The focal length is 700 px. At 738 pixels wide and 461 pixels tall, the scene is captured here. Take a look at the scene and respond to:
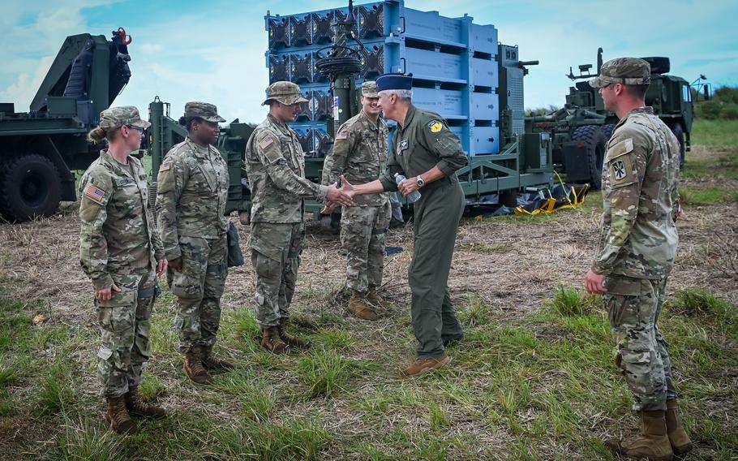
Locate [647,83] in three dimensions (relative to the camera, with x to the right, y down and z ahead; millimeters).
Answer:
(1324, -699, 3307)

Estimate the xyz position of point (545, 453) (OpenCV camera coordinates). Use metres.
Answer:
(0.86, 1.08, 3.38)

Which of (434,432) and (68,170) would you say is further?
(68,170)

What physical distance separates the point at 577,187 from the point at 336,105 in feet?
22.8

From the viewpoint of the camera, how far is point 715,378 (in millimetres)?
4207

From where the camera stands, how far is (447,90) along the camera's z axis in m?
10.5

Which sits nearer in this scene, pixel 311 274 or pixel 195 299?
pixel 195 299

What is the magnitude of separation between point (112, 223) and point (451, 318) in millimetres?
2444

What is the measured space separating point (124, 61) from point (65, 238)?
5251 mm

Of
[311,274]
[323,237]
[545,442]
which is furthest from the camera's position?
[323,237]

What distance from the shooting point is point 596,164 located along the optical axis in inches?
586

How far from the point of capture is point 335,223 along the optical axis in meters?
8.98

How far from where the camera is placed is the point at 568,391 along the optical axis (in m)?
4.05

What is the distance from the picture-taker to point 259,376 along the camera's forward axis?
4.53m

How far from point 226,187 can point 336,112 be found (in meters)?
4.40

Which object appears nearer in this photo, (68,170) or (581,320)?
(581,320)

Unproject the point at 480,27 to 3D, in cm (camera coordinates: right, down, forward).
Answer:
(178, -325, 1113)

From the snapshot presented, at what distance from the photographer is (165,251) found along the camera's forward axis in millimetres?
4207

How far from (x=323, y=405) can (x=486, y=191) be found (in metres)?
7.36

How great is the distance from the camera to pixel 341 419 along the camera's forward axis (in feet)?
12.7

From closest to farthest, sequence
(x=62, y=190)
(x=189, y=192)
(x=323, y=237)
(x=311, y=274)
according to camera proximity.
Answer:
(x=189, y=192) < (x=311, y=274) < (x=323, y=237) < (x=62, y=190)

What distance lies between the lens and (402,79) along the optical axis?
4652 millimetres

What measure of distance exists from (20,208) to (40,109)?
3389mm
